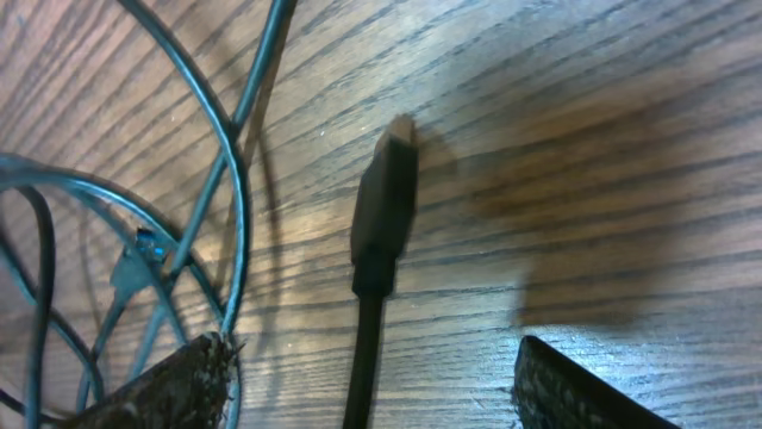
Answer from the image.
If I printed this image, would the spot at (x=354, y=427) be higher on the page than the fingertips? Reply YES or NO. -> NO.
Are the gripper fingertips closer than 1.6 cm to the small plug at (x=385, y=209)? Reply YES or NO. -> NO.
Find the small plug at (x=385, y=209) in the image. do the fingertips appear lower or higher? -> Lower.
